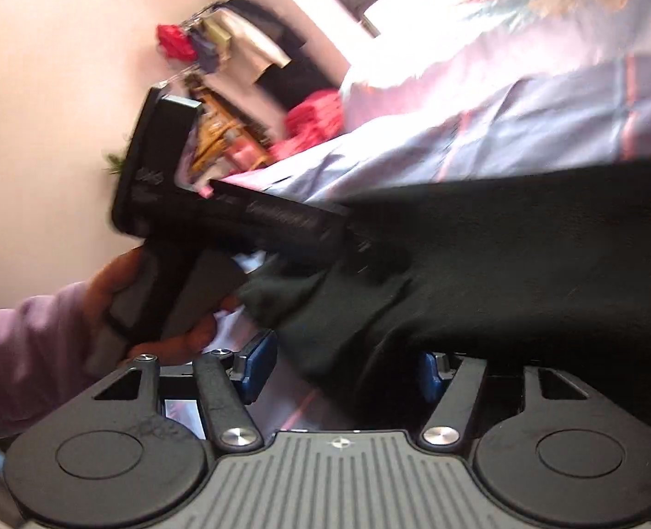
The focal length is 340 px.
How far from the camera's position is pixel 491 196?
18.7 cm

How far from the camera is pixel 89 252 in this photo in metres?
1.77

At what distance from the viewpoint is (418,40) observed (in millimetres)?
808

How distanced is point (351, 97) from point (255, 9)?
1.30 m

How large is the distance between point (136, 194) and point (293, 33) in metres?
2.06

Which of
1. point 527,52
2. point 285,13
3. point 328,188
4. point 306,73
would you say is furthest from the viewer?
point 306,73

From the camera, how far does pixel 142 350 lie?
18.5 cm

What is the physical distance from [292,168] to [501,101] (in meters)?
0.43

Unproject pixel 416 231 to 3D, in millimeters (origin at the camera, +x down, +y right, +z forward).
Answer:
(-22, 61, 225)

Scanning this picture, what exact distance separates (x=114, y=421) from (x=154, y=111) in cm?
16.4

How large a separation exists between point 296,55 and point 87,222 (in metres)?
1.64

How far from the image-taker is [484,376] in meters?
0.08

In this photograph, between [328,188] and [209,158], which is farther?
[209,158]

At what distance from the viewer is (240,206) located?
0.17 metres

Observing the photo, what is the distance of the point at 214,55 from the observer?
1.77 meters

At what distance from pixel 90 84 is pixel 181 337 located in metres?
2.38

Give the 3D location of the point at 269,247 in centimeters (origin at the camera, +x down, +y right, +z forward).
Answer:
(-0.9, -2.9, 18.0)

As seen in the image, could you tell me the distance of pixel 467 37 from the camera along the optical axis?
0.64 meters

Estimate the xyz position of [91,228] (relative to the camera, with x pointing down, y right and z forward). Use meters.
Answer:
(-0.210, -1.449, 1.770)

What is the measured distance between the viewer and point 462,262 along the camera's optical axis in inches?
7.19

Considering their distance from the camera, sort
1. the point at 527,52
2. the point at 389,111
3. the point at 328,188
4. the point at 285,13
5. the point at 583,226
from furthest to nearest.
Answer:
1. the point at 285,13
2. the point at 389,111
3. the point at 527,52
4. the point at 328,188
5. the point at 583,226

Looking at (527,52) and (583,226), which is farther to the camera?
(527,52)

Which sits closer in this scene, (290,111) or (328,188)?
(328,188)
